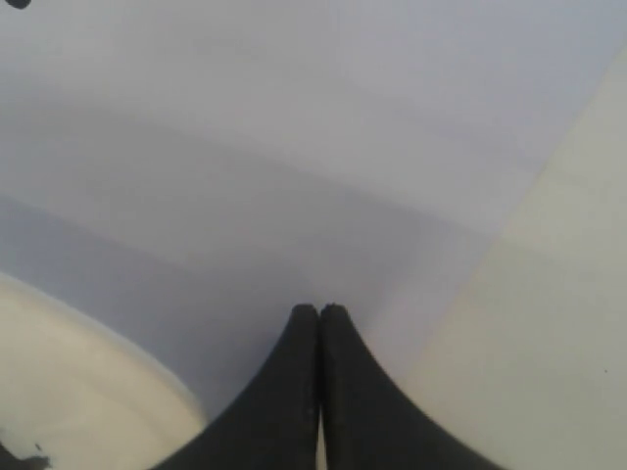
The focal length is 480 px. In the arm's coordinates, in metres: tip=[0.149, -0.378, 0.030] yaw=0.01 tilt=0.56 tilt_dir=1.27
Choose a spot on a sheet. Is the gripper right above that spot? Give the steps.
Sheet: at (294, 147)
Spot straight below the gripper: (309, 337)
Error right in the picture: about -0.004 m
Error up in the picture: about 0.055 m
Picture right, in the arm's axes = (cos(yaw), sin(yaw)) = (cos(0.01), sin(0.01)) = (1.000, 0.010)
Picture up, in the arm's axes = (-sin(yaw), cos(yaw)) = (-0.010, 1.000)
Move = error right * picture right + error up * picture up = -0.004 * (1.000, 0.010) + 0.055 * (-0.010, 1.000) = (-0.005, 0.055) m
New position = tip + move = (0.149, -0.378) + (-0.005, 0.055) = (0.144, -0.323) m
Distance to move = sqrt((-0.005)^2 + 0.055^2) = 0.055 m
Lined up (within 0.02 m)? 0.055 >= 0.02, so no
